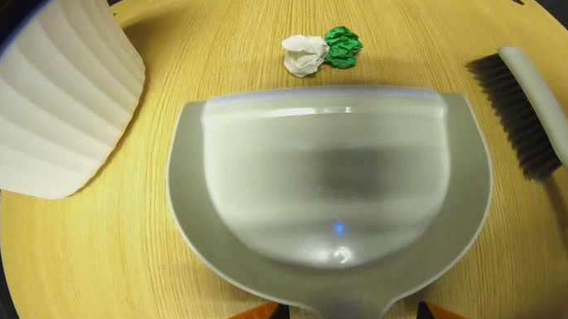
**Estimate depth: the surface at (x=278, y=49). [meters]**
Depth: 0.209 m.

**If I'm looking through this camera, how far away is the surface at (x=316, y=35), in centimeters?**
Its depth is about 21.2 cm.

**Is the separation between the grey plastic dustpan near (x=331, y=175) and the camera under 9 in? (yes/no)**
yes

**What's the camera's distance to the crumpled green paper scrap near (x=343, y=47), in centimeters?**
The crumpled green paper scrap near (x=343, y=47) sits about 18.2 cm away.

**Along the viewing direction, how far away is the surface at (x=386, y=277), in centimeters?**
That's 11.9 cm.

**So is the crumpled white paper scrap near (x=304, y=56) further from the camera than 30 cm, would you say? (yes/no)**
no

